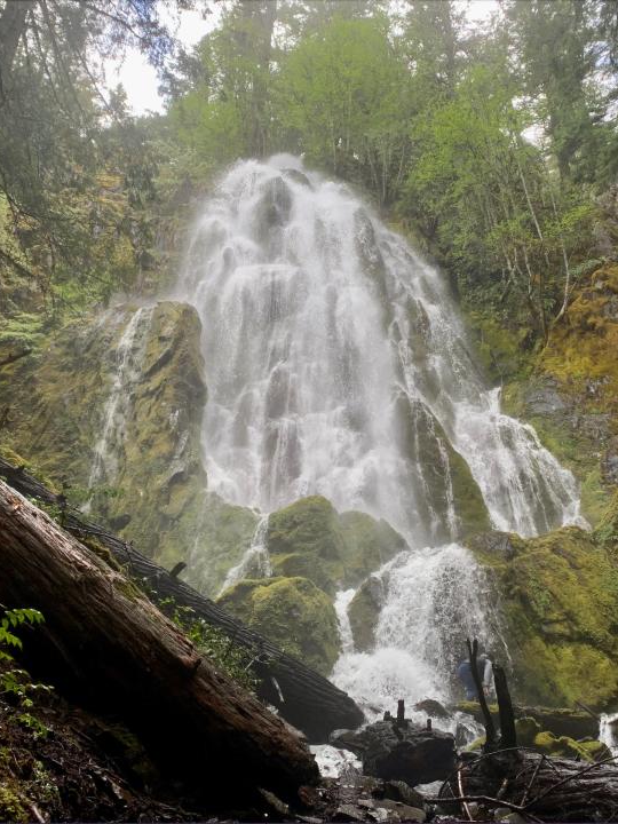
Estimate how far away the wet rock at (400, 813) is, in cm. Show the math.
Opposite edges: (366, 812), (426, 812)
Real size ≈ 40.7 cm
Size in pixels = 426 − 366 = 60 px
Focal length ≈ 590 px
Depth = focal length × real size ÷ size in pixels = 590 × 40.7 ÷ 60 = 400.2 cm
